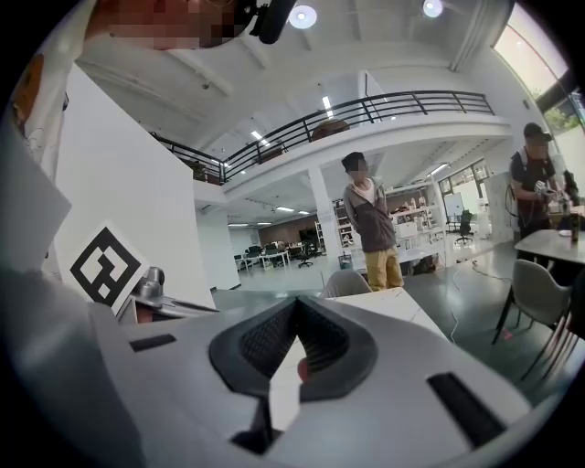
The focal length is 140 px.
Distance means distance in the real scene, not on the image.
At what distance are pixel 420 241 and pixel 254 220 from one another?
5278mm

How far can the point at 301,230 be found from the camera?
5540mm

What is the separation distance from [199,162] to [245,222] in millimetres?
2666

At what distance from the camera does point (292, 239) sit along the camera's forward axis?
568.0cm

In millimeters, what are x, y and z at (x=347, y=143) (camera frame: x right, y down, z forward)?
(909, -1561, 2153)

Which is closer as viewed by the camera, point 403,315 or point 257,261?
point 403,315

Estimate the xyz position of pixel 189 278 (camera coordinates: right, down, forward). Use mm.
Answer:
(-850, 375, 903)

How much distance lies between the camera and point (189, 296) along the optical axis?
84.5 cm

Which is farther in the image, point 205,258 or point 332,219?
point 205,258

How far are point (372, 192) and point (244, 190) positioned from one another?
108.76 inches

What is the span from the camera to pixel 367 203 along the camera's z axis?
1.215m

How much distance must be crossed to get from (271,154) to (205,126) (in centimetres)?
218.8

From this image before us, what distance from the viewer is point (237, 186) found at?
122.04 inches

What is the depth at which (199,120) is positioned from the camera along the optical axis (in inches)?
101.99

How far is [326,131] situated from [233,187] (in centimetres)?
250.6

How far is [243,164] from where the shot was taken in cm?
338.4

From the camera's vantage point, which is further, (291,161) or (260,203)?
(260,203)

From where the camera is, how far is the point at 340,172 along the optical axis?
323.9 centimetres

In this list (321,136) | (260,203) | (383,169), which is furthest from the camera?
(260,203)

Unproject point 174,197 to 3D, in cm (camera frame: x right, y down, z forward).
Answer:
(-102.5, -27.8, 91.4)

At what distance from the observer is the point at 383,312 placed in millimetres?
504

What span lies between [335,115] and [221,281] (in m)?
5.454

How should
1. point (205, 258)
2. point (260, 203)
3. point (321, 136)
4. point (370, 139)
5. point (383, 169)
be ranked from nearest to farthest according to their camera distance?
1. point (370, 139)
2. point (321, 136)
3. point (383, 169)
4. point (205, 258)
5. point (260, 203)
